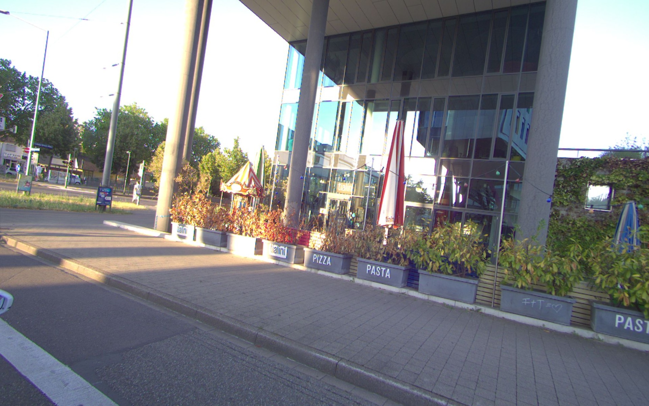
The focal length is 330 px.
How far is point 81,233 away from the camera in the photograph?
29.9 feet

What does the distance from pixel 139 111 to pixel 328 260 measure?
7568cm

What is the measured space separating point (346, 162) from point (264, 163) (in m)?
4.15

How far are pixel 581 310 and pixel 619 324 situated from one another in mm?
629

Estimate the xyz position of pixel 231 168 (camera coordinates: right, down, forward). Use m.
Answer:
(-8.59, -3.81, 30.15)

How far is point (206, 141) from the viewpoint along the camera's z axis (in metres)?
73.9

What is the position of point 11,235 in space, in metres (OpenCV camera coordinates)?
(-7.11, 0.52, 7.56)

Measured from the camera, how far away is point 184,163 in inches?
486

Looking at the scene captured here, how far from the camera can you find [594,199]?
16.3 m

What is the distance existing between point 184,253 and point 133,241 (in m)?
1.88

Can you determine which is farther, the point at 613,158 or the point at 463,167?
the point at 613,158

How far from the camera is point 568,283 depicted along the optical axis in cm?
555

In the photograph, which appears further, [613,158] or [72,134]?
[72,134]

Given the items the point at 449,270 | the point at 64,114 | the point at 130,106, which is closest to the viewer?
the point at 449,270

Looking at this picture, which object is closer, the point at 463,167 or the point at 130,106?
the point at 463,167

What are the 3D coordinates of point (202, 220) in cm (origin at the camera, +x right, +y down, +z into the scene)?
(-345, 22, 930)

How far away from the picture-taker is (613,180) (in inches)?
613

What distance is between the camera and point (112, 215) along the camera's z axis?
16.5m

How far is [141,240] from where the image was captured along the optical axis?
30.3 ft

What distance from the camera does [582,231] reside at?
1595 centimetres

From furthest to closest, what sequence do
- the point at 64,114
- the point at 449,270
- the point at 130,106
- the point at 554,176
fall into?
the point at 130,106 > the point at 64,114 > the point at 554,176 > the point at 449,270

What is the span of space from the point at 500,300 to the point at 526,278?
78 centimetres

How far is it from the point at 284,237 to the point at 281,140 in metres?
12.1
